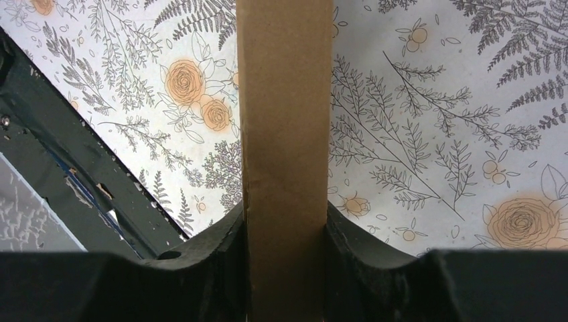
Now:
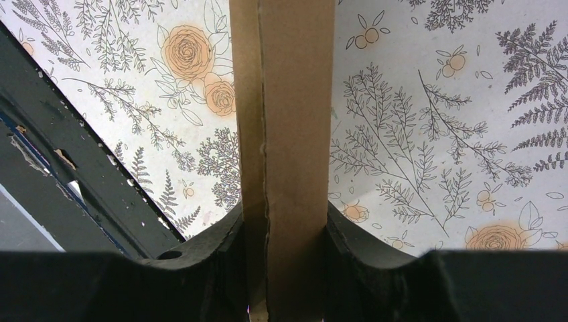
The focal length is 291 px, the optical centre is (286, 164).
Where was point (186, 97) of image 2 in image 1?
[188, 120]
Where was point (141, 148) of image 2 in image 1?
[159, 172]
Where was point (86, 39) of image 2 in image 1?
[111, 88]
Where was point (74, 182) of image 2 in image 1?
[112, 211]
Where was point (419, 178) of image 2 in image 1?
[413, 158]
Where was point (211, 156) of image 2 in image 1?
[215, 169]
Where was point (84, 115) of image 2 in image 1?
[115, 151]
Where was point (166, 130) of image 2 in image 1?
[176, 152]
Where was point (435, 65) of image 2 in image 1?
[398, 43]
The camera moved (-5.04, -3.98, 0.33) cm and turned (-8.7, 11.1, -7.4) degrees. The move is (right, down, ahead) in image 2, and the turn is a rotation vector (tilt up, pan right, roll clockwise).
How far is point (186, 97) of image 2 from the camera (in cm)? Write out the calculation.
In image 1: (188, 120)
Lens distortion: small
Corrected for the turn = (188, 120) rotated by (8.7, -11.1, 7.4) degrees = (125, 49)
Disparity in x = 125 - 186 = -61 px
Pixels from centre = 125 - 286 = -161 px
Depth = (focal length * move right - pixels from centre * move ahead) / disparity = (291 * (-5.04) - (-161) * 0.33) / (-61) = (-1466.64 - (-53.13)) / (-61) = -1413.51 / (-61) = 23.2 cm
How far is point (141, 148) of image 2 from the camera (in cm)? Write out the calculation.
In image 1: (159, 172)
Lens distortion: small
Corrected for the turn = (159, 172) rotated by (8.7, -11.1, 7.4) degrees = (86, 103)
Disparity in x = 86 - 141 = -55 px
Pixels from centre = 86 - 286 = -200 px
Depth = (focal length * move right - pixels from centre * move ahead) / disparity = (291 * (-5.04) - (-200) * 0.33) / (-55) = (-1466.64 - (-66)) / (-55) = -1400.64 / (-55) = 25.5 cm
